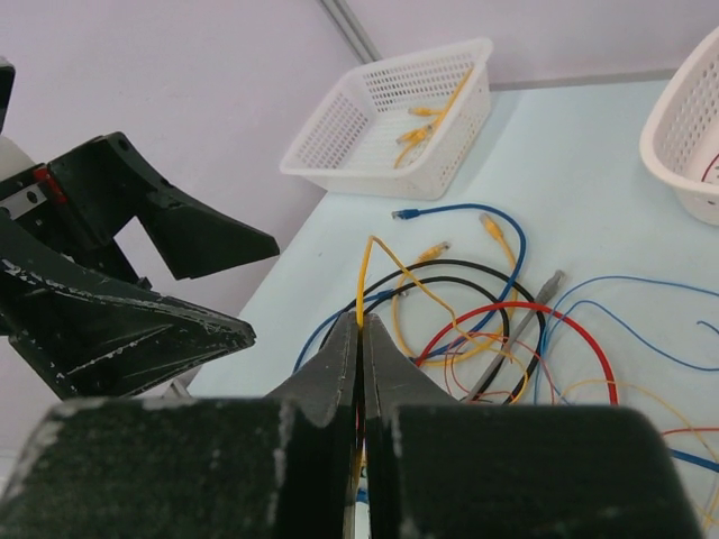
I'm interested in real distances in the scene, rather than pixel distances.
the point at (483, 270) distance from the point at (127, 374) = 415 mm
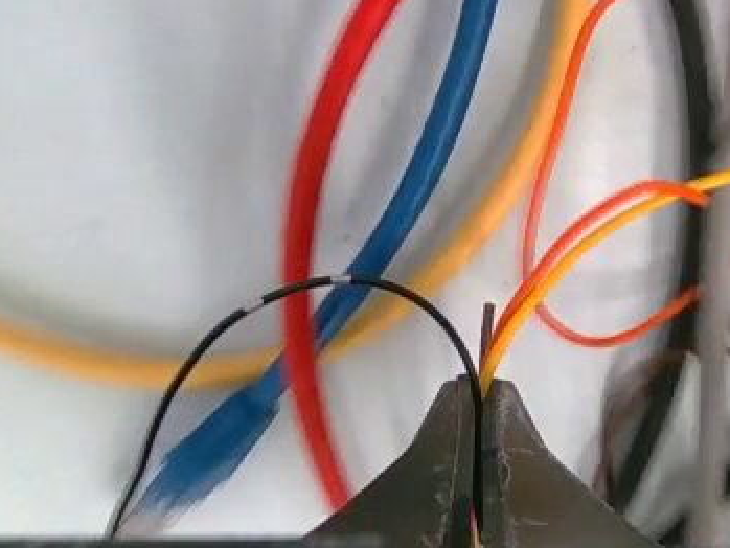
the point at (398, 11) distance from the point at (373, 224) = 42 mm
